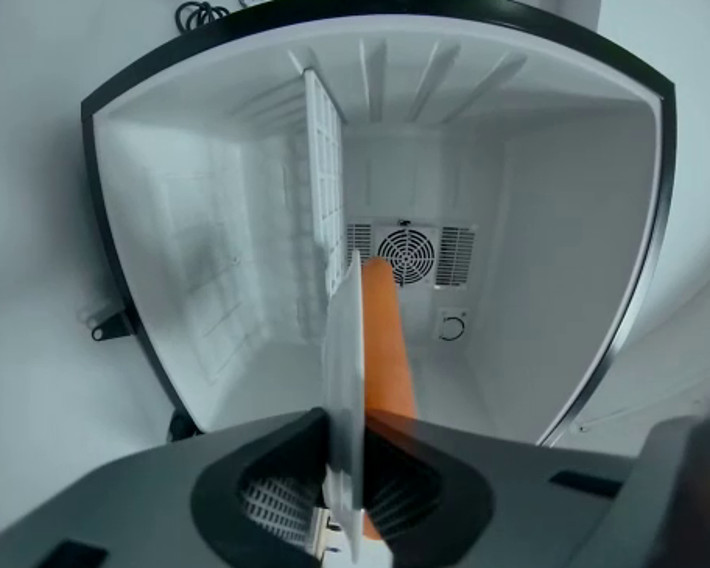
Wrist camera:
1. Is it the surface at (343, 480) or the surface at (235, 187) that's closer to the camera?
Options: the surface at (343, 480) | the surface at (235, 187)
the surface at (343, 480)
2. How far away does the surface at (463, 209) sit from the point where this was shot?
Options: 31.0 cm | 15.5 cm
31.0 cm
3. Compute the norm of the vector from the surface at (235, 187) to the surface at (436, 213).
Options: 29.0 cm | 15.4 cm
29.0 cm
